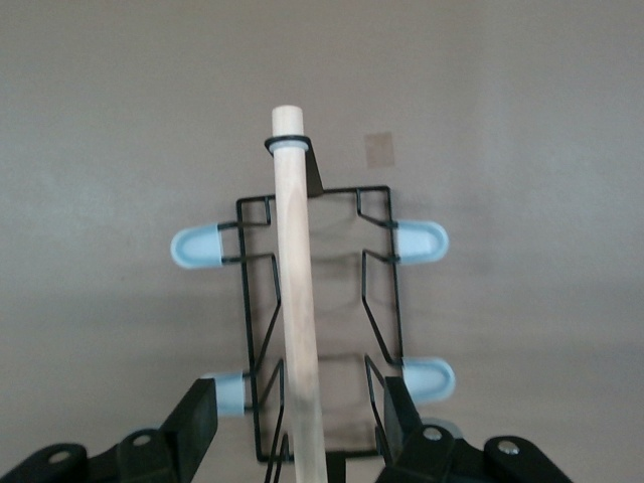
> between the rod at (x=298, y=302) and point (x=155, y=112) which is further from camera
That's point (x=155, y=112).
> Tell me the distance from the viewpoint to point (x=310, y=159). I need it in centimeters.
That's 19.0 cm.
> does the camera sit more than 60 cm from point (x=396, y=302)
no
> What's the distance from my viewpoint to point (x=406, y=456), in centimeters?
The camera is 10.0 cm from point (x=406, y=456).
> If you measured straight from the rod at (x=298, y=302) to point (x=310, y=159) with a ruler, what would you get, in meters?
Around 0.073 m.
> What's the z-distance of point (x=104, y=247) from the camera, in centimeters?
34.4 cm, roughly.
